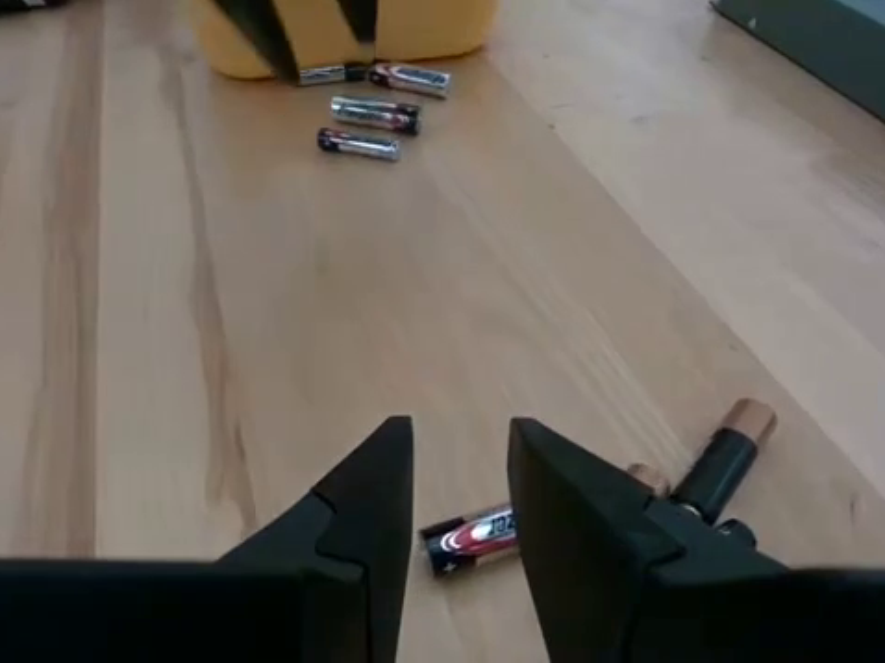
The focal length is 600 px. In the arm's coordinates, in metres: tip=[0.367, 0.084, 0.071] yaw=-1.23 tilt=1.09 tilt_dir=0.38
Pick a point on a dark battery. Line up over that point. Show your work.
Dark battery: at (473, 539)
Spot straight below the gripper: (464, 587)
Offset right in the picture ≈ 0.002 m
Offset up in the picture ≈ 0.010 m
Picture right, in the arm's axes = (cos(yaw), sin(yaw)) = (cos(-1.23), sin(-1.23)) = (0.334, -0.942)
Picture up, in the arm's axes = (-sin(yaw), cos(yaw)) = (0.942, 0.334)
Move = offset right × picture right + offset up × picture up = 0.002 × (0.334, -0.942) + 0.010 × (0.942, 0.334) = (0.010, 0.001) m
New position = tip + move = (0.367, 0.084) + (0.010, 0.001) = (0.377, 0.085) m
Distance to move = √(0.010² + 0.001²) = 0.010 m
Lined up before the move (within 0.02 m)? 0.010 < 0.02, so yes
